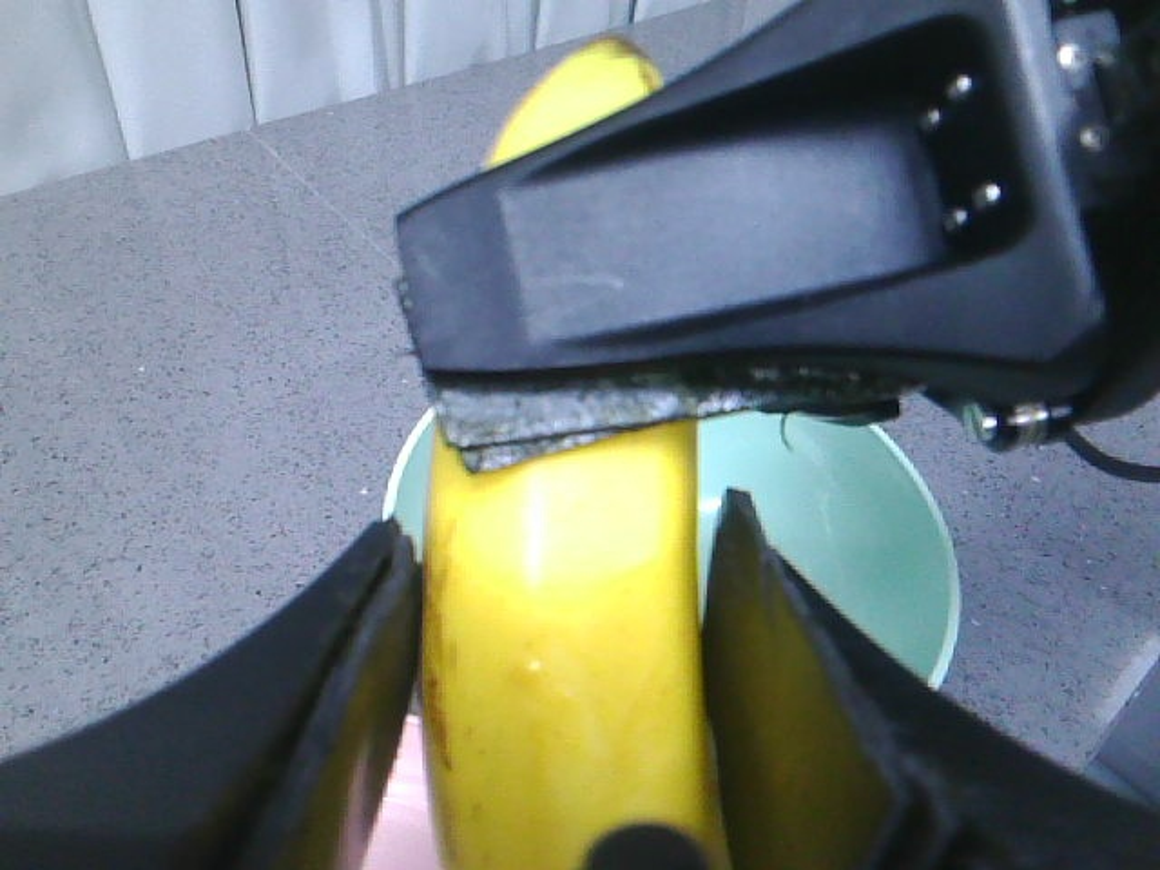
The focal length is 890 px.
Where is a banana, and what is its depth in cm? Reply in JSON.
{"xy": [566, 734], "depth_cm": 10.2}
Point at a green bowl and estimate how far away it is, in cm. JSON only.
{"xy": [847, 508], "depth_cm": 35.5}
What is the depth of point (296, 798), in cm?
7.4
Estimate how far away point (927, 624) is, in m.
0.298
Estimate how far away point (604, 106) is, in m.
0.126
